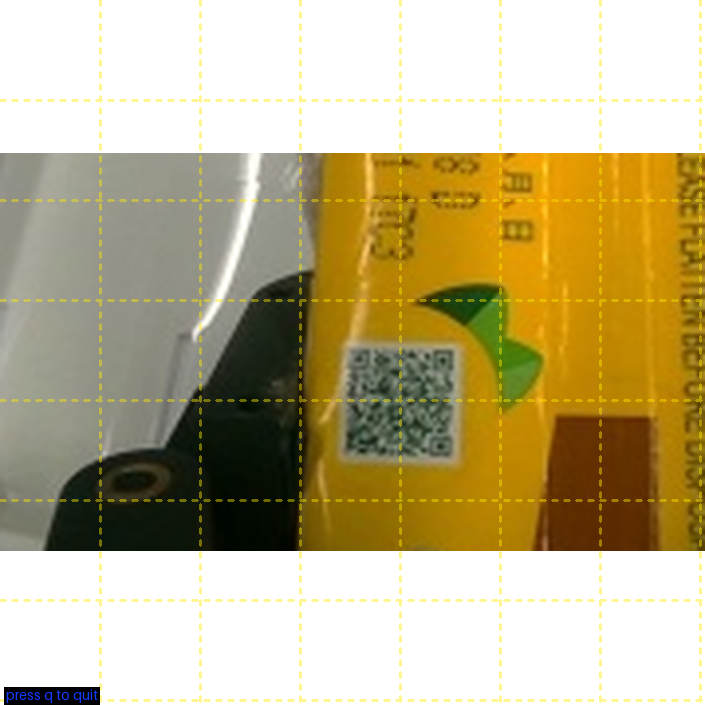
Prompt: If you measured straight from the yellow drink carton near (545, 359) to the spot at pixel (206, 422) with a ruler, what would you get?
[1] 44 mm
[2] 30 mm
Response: 2

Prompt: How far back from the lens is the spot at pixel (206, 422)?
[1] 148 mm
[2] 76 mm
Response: 2

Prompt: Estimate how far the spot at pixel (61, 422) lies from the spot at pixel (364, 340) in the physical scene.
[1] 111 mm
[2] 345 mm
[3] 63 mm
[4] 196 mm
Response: 4

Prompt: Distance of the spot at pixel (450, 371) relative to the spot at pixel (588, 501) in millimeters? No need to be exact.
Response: 16 mm.

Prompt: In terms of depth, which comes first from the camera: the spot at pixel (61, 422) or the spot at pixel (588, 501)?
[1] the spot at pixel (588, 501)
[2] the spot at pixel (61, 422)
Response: 1

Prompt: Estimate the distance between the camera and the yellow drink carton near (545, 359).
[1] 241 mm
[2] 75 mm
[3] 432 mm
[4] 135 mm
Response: 2

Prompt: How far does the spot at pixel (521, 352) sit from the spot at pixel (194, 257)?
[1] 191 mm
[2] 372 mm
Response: 1

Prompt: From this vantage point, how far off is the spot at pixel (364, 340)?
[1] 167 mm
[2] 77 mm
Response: 2

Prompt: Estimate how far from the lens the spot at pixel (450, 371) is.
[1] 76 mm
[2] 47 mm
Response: 1

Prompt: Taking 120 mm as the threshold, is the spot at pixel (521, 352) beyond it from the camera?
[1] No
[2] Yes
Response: 1

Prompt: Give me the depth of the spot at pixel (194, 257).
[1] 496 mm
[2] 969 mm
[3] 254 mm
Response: 3

